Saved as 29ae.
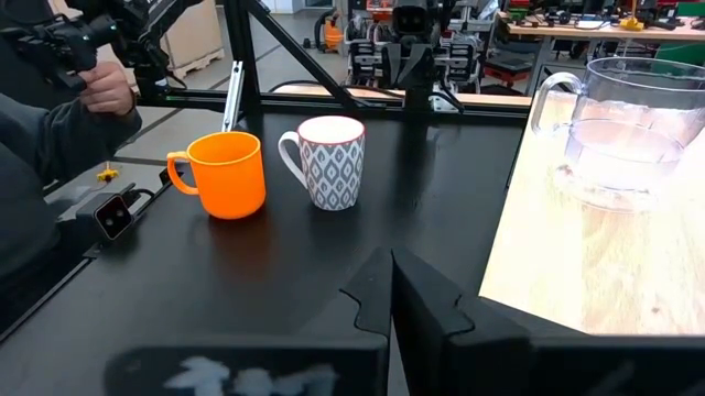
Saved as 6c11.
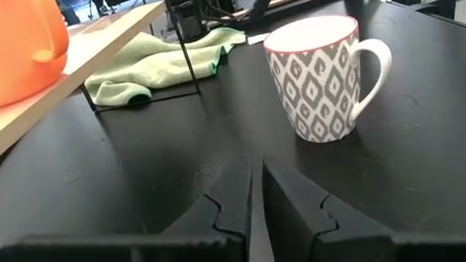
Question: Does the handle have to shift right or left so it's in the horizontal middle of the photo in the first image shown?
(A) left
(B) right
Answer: (B) right

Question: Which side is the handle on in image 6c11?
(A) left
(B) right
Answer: (B) right

